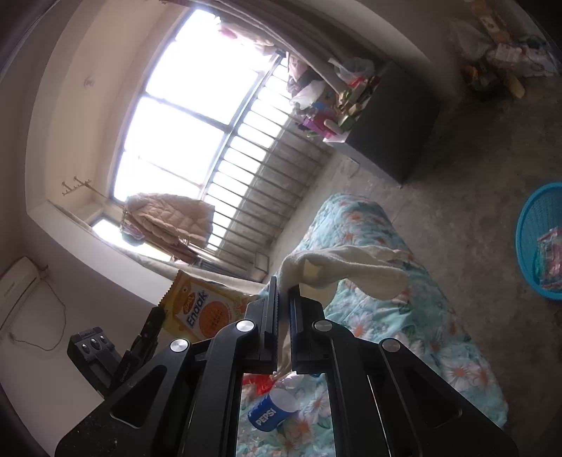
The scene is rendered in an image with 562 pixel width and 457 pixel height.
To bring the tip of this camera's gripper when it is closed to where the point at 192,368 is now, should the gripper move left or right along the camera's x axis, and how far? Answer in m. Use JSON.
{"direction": "left", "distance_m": 0.037}

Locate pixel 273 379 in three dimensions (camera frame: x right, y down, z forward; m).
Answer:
(-0.027, 0.297, 0.357)

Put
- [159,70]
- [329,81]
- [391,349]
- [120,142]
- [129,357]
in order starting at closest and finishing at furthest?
[391,349]
[129,357]
[329,81]
[159,70]
[120,142]

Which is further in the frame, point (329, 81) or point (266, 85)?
point (266, 85)

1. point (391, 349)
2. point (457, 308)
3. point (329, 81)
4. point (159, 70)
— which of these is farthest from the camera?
point (159, 70)

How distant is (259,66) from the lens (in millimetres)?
1849

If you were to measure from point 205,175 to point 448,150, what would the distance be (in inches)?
91.66

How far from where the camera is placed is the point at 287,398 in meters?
0.296

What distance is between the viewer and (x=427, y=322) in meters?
0.236

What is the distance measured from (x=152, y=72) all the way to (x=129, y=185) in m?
1.526

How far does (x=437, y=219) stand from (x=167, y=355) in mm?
929

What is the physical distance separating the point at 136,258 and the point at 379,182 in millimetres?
1825

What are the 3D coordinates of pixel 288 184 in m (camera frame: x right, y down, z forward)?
(0.012, -0.515, 2.352)

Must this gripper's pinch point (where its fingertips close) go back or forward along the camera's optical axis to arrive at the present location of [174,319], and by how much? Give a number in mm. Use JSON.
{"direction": "forward", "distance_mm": 70}

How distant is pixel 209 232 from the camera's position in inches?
82.11

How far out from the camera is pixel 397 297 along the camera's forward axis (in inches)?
10.16

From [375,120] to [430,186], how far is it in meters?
0.394

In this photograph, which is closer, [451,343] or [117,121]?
[451,343]

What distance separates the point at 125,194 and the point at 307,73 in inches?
106.43

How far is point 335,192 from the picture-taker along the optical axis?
1709 mm

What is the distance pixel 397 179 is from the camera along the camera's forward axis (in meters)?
0.980

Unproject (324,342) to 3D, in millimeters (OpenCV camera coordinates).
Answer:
(14, 43, 75)

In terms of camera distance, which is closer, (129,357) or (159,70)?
(129,357)

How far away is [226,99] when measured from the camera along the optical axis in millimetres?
2002

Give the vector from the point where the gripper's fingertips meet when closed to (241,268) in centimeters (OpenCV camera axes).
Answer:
(-56.7, 42.5, 246.1)

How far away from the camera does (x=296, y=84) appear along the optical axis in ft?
4.261

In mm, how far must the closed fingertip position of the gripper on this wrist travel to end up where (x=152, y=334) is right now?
182
